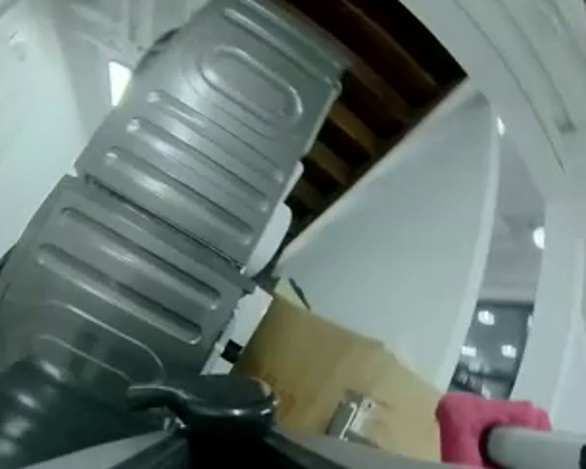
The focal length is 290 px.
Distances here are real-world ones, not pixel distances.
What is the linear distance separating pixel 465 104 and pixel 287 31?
53.93 inches

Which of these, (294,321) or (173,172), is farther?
(294,321)

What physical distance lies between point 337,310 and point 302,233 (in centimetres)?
89.7

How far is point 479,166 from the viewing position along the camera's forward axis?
1.41m

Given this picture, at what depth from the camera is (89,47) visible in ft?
6.73

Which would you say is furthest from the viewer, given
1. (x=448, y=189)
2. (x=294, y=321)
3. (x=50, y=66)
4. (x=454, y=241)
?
(x=50, y=66)

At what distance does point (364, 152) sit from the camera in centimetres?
196.5

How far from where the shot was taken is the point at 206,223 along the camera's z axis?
659 mm

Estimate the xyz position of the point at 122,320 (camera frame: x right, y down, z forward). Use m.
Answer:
(-0.362, 0.177, 0.526)

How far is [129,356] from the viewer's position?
0.52 metres

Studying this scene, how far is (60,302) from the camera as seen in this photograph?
466 mm

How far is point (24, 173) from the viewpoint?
220.3 cm

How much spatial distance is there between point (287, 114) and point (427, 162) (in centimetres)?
125.5

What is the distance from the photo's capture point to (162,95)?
0.65 meters

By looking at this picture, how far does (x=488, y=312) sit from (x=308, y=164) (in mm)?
3104

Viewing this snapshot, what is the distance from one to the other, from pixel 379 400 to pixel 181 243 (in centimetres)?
53.4

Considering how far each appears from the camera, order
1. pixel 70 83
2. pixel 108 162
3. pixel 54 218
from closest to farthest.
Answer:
pixel 54 218 < pixel 108 162 < pixel 70 83

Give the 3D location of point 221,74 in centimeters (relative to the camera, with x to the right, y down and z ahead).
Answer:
(-17.2, -44.2, 74.5)

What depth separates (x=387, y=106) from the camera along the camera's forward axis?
1773mm

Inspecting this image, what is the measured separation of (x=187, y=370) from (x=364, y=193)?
189.7 centimetres

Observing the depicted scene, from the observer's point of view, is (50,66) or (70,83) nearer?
(50,66)

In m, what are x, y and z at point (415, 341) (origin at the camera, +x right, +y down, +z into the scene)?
(0.522, 0.417, 1.142)
